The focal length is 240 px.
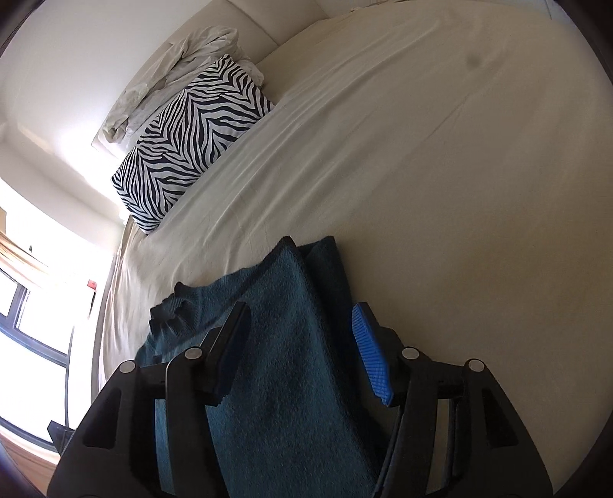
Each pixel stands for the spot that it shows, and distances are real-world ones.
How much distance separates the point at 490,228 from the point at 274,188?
0.785 ft

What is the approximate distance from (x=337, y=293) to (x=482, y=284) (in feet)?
0.322

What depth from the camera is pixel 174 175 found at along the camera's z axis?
1.899ft

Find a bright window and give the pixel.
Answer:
(31, 318)

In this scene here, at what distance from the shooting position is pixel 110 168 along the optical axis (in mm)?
1474

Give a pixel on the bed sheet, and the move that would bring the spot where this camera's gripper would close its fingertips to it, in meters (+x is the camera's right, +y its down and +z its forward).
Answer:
[441, 153], offset (0.116, -0.116, 0.034)

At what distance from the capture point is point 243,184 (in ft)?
1.169

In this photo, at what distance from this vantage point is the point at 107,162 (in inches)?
55.45

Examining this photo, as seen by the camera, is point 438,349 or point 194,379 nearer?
point 194,379

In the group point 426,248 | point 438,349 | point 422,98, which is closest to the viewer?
point 438,349

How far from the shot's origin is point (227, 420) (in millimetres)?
164

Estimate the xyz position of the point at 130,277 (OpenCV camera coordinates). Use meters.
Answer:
(-0.541, 0.090, 0.606)

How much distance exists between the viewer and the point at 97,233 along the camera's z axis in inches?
65.60

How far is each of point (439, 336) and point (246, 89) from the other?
0.623 metres

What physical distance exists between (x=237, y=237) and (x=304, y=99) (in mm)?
289

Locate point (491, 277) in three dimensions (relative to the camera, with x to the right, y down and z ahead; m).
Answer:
(0.112, 0.017, 0.107)

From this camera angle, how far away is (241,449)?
0.463 ft

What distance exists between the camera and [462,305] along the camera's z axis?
11.3 centimetres

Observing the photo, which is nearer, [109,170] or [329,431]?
[329,431]
